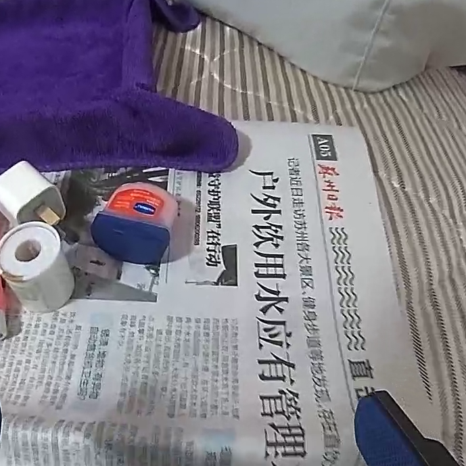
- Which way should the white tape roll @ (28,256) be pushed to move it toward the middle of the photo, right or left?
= right
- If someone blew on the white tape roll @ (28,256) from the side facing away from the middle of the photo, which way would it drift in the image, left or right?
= right
